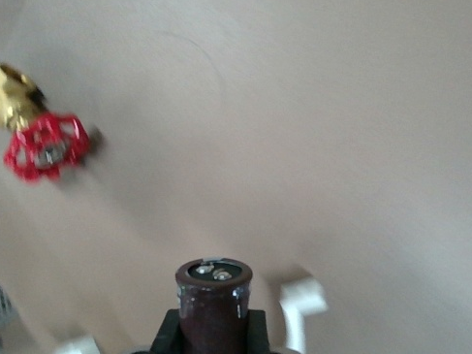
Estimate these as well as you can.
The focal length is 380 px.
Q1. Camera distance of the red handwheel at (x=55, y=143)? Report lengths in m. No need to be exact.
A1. 0.22m.

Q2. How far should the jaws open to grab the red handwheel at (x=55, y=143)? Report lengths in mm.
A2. 48mm.

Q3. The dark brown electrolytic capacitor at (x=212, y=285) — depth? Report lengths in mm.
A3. 138mm.

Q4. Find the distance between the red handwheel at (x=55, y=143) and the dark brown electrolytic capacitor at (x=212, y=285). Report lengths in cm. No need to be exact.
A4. 14cm.

